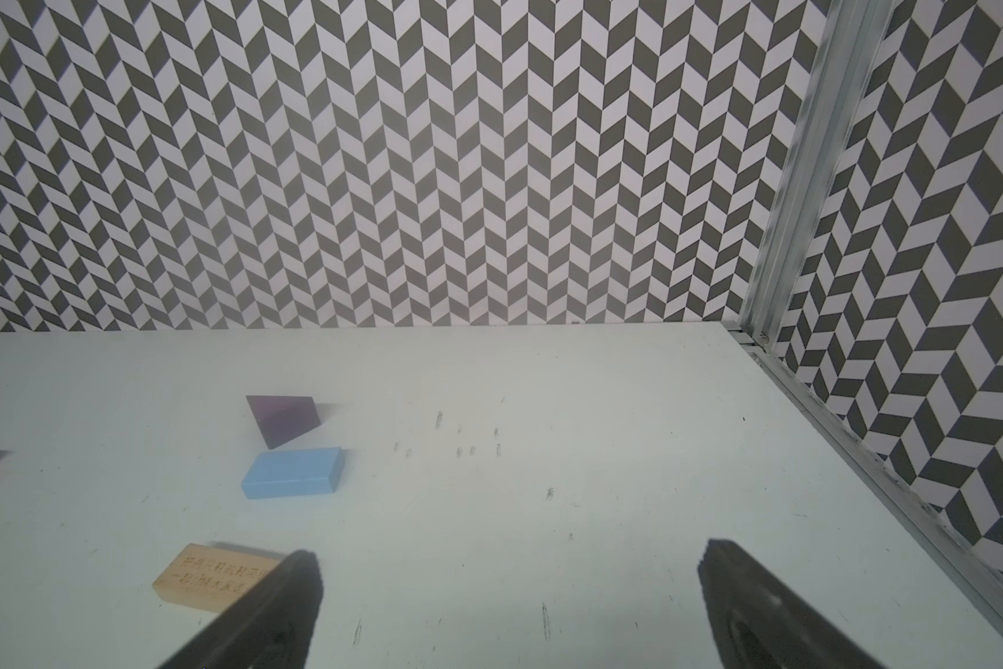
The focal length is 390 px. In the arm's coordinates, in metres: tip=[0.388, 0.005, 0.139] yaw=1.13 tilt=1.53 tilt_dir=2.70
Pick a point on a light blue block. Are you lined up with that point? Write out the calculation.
Light blue block: at (294, 472)
Going straight down, the gripper lands: below the image
Error right in the image ≈ -0.127 m
Error up in the image ≈ 0.134 m
Image right, in the arm's axes = (cos(yaw), sin(yaw)) = (cos(1.13), sin(1.13)) = (0.427, 0.904)
Image up, in the arm's axes = (-sin(yaw), cos(yaw)) = (-0.904, 0.427)
Move = error right × image right + error up × image up = -0.127 × (0.427, 0.904) + 0.134 × (-0.904, 0.427) = (-0.175, -0.058) m
New position = tip + move = (0.388, 0.005) + (-0.175, -0.058) = (0.213, -0.053) m
Length of the move = √((-0.175)² + (-0.058)²) = 0.184 m
Lined up (within 0.02 m)? 0.184 ≥ 0.02, so no
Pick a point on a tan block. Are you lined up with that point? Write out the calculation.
Tan block: at (209, 576)
Going straight down, the gripper lands: below the image
Error right in the image ≈ -0.154 m
Error up in the image ≈ 0.070 m
Image right, in the arm's axes = (cos(yaw), sin(yaw)) = (cos(1.13), sin(1.13)) = (0.427, 0.904)
Image up, in the arm's axes = (-sin(yaw), cos(yaw)) = (-0.904, 0.427)
Move = error right × image right + error up × image up = -0.154 × (0.427, 0.904) + 0.070 × (-0.904, 0.427) = (-0.129, -0.109) m
New position = tip + move = (0.388, 0.005) + (-0.129, -0.109) = (0.259, -0.104) m
Length of the move = √((-0.129)² + (-0.109)²) = 0.169 m
Lined up (within 0.02 m)? 0.169 ≥ 0.02, so no
